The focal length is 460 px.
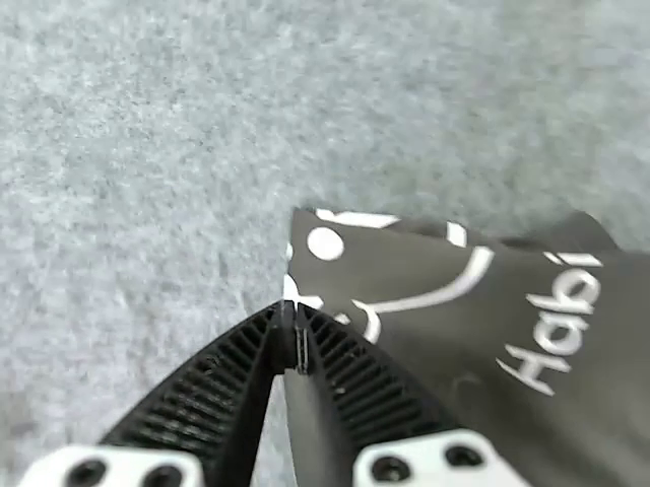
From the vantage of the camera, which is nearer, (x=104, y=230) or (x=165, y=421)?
(x=165, y=421)

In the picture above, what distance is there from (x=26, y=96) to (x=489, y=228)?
17.0 centimetres

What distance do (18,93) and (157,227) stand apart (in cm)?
6.4

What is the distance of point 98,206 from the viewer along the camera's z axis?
165mm

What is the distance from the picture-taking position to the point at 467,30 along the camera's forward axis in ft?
0.52

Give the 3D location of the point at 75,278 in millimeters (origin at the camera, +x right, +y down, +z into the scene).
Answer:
(-87, 15, 170)

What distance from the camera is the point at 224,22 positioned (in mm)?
156

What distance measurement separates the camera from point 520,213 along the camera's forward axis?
0.17m

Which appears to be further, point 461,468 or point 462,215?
point 462,215

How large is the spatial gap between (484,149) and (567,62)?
4.1 centimetres

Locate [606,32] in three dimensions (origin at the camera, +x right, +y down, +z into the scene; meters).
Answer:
(0.104, -0.072, 0.162)

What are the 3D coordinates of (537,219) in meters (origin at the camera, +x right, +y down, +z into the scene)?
(0.084, -0.007, 0.172)

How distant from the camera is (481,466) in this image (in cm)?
7.2

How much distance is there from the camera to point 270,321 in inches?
4.76

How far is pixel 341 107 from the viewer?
162mm

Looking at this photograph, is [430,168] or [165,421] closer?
[165,421]

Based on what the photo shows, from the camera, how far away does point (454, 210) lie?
0.17m

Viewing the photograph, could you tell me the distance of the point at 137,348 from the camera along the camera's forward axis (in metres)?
0.17

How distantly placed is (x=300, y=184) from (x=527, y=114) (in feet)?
0.28

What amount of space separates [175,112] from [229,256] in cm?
5.4

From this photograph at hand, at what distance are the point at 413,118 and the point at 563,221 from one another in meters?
0.07
